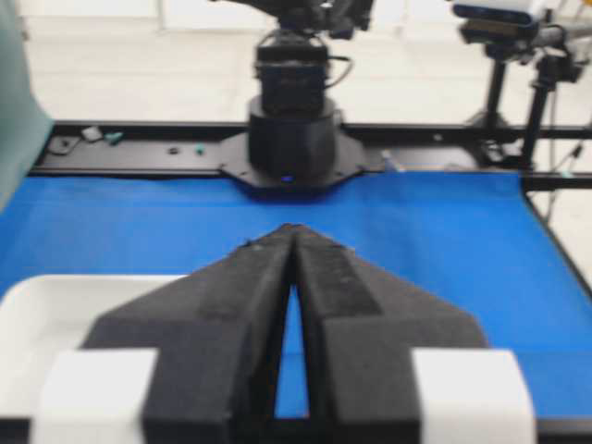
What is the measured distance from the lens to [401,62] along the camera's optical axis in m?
3.915

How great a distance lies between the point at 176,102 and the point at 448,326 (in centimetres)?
328.1

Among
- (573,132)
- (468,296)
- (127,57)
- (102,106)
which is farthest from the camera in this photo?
(127,57)

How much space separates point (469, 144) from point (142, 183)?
19.99 inches

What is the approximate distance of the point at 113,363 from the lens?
0.253 ft

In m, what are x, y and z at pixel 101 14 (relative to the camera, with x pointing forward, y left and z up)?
(4.384, 1.376, 1.525)

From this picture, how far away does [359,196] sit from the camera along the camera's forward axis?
0.779m

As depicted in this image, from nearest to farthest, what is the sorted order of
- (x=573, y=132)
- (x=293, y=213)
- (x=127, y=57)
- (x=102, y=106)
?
(x=293, y=213) → (x=573, y=132) → (x=102, y=106) → (x=127, y=57)

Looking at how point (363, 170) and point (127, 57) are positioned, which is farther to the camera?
point (127, 57)

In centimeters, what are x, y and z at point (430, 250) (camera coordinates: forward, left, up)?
(67.4, -16.6, -3.7)

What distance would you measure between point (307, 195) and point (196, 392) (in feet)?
2.310

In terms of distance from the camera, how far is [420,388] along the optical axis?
0.241ft

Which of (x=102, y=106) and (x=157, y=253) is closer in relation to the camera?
(x=157, y=253)

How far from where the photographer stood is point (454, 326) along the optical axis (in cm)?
8.9

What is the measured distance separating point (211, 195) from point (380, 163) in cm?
26.0

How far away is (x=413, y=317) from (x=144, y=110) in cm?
319.6

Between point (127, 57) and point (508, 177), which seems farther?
point (127, 57)

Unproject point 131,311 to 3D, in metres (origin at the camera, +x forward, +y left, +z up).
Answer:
(0.097, 0.025, -0.015)

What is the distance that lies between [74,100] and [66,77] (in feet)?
1.366

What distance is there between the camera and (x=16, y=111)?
0.780 meters

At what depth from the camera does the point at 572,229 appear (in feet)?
2.534

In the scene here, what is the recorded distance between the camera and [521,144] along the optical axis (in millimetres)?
932

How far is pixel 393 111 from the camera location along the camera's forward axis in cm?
313.9
